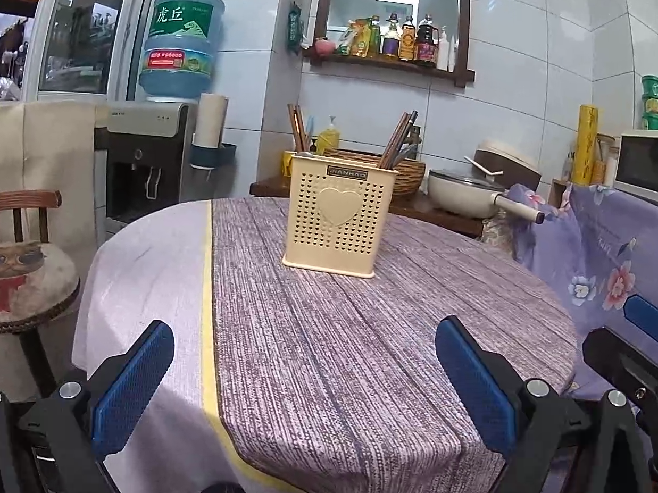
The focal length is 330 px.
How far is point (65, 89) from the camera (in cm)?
79.3
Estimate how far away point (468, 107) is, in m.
1.27
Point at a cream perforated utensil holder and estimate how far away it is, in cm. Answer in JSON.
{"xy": [337, 198], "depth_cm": 42.7}
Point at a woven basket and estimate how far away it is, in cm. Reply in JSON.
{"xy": [411, 172], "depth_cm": 104.9}
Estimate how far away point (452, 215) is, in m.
1.00
